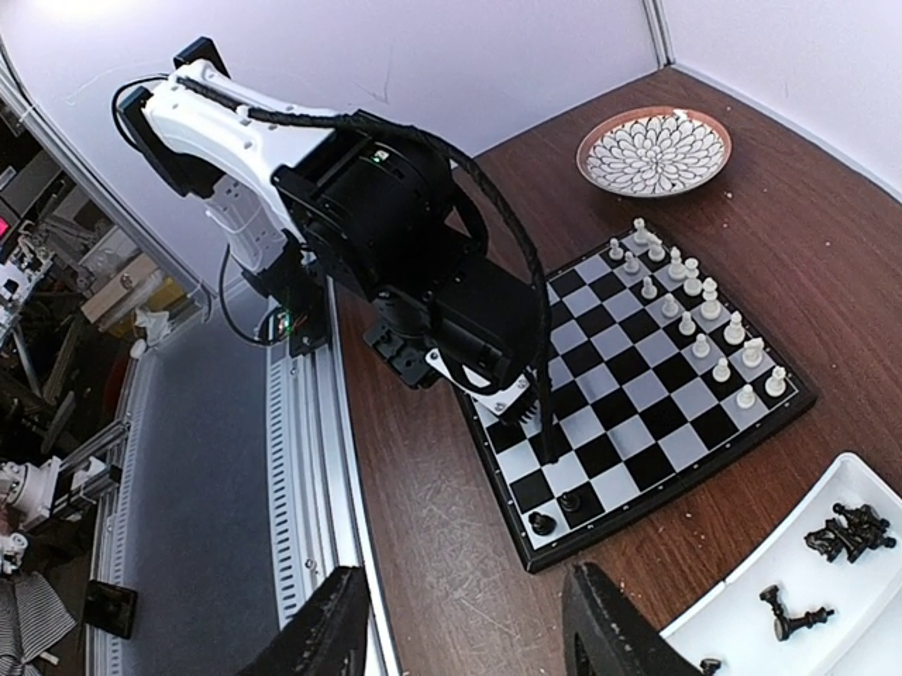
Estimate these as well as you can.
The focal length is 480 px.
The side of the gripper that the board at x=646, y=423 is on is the right.
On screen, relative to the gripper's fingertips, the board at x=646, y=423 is higher.
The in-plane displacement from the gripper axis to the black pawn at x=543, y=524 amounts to 6.5 centimetres right and 19.4 centimetres down.
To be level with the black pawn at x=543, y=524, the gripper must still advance 20.4 centimetres.
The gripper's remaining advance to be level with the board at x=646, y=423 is 25.3 centimetres.
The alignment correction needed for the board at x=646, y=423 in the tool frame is 15.5 centimetres right and 13.1 centimetres down.
